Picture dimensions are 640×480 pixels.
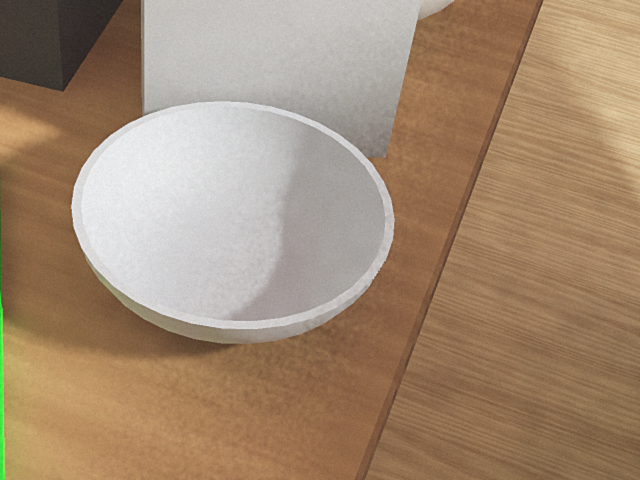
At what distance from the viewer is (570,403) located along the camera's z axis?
113.4 centimetres

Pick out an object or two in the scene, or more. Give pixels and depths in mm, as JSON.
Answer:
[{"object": "bowl", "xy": [232, 221], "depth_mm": 366}]

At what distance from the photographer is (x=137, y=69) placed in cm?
42.6

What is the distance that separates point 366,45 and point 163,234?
0.325 feet

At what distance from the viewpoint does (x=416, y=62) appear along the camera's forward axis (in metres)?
0.455

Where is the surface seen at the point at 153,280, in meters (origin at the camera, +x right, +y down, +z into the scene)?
(-0.056, 0.014, 0.342)

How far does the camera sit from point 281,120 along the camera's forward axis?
1.214 ft

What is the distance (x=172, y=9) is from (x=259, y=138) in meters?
0.059

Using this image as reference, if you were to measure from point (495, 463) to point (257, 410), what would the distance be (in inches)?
31.44

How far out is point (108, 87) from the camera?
416 mm

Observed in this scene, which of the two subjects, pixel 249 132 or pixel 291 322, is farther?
pixel 249 132

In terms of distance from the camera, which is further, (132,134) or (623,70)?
(623,70)

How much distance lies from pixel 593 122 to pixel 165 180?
4.028ft

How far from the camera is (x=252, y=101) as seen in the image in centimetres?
37.5

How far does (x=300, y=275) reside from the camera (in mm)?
353

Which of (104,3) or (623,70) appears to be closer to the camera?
(104,3)

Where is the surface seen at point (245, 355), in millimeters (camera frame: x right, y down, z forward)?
(-24, 38, 331)

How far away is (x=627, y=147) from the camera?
4.805ft
